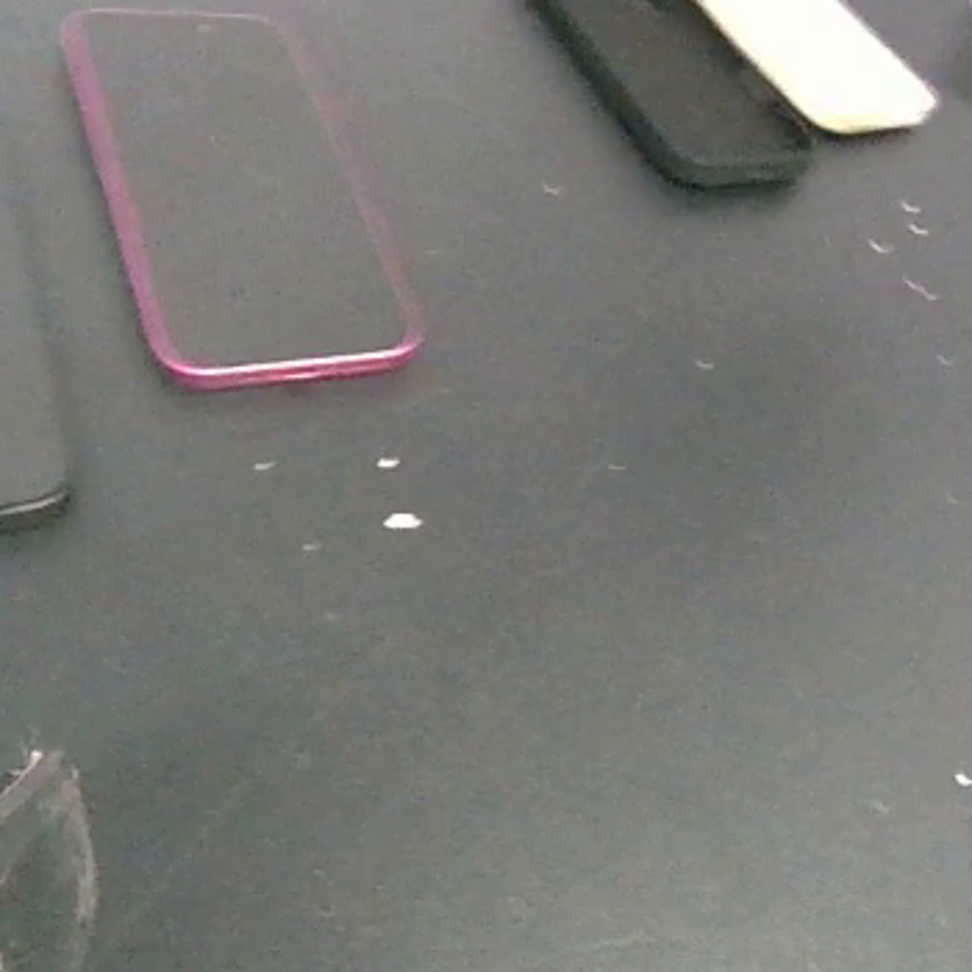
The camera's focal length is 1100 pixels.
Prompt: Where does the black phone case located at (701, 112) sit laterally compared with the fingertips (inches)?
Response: right: 2.5

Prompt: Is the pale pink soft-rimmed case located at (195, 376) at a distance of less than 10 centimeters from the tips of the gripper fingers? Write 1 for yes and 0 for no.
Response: 0

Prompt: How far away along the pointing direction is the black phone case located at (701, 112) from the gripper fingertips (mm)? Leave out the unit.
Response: 385

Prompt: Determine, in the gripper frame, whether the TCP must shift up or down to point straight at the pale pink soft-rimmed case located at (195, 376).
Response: down

